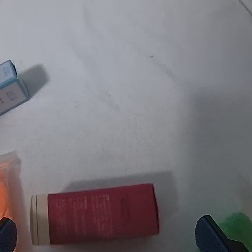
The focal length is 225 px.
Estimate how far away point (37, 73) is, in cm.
18.5
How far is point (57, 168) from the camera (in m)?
0.15
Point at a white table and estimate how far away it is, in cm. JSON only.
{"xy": [139, 66], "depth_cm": 17.9}
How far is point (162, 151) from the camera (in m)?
0.15
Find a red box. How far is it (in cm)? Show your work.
Pixel: (99, 214)
Endpoints: (91, 190), (96, 242)
Span in pixels = sqrt((96 - 91)^2 + (242 - 190)^2) = 52 px
True span: about 2.7 cm
Depth = focal length * true span / span in pixels = 225 * 2.7 / 52 = 11.7 cm
